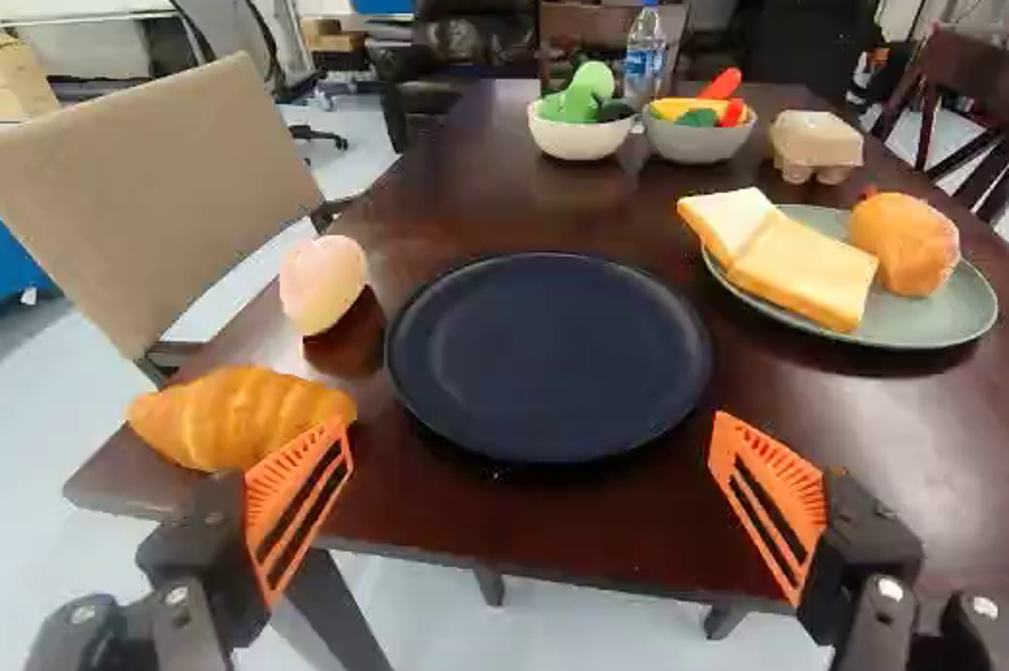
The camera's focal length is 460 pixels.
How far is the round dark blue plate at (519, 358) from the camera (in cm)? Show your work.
Physical span ≈ 24.3 cm
Edges: (388, 358), (709, 358)
Span in the image = 709 − 388 = 321 px
Depth = focal length × physical span / span in the image = 460 × 24.3 / 321 = 34.8 cm
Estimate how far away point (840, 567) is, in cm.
11.0
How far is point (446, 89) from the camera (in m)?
2.532
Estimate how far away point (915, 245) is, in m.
0.410
